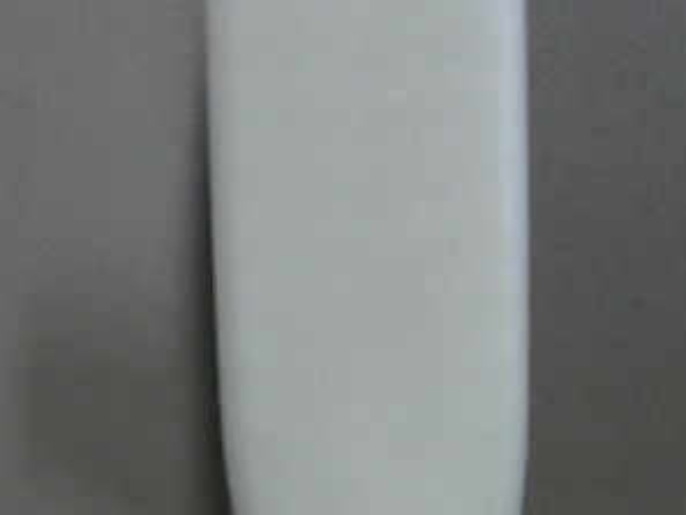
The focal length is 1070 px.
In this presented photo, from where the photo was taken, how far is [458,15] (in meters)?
0.127

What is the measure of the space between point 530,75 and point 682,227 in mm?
42

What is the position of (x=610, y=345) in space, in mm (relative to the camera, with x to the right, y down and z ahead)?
(52, 17, 211)

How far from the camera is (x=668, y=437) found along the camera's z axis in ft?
0.692

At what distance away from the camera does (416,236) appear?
126 mm

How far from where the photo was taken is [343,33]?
0.413 feet

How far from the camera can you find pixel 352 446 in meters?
0.126

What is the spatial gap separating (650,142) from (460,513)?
0.108m

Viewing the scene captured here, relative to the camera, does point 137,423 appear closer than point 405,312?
No

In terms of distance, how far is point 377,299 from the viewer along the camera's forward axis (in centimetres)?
12.6

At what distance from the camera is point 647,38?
21.0 cm

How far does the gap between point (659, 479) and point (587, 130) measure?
69 mm

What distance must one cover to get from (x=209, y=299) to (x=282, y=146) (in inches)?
3.50

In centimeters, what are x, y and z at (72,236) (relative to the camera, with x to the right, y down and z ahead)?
(-5.4, -0.4, 21.1)

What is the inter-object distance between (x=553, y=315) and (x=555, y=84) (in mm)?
45

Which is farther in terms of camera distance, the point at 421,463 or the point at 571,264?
the point at 571,264

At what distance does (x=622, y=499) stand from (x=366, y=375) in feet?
0.344

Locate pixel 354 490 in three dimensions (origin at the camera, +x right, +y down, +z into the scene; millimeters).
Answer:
(1, 27, 126)

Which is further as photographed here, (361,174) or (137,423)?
(137,423)

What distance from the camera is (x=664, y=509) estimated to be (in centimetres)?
21.1

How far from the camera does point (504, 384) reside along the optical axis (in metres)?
0.130
